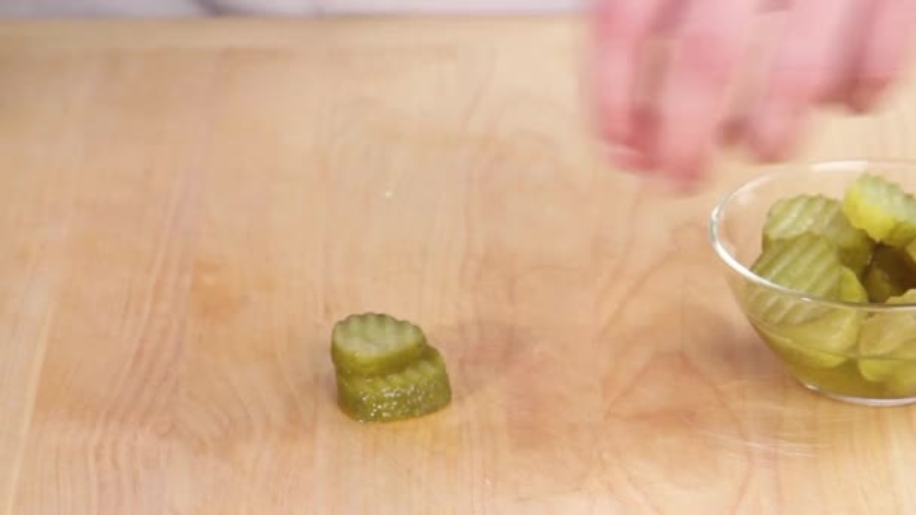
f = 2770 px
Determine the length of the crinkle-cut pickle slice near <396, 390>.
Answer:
Along its longest axis, the crinkle-cut pickle slice near <396, 390> measures 33 mm.
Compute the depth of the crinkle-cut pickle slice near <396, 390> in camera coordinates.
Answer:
The estimated depth of the crinkle-cut pickle slice near <396, 390> from the camera is 821 mm.
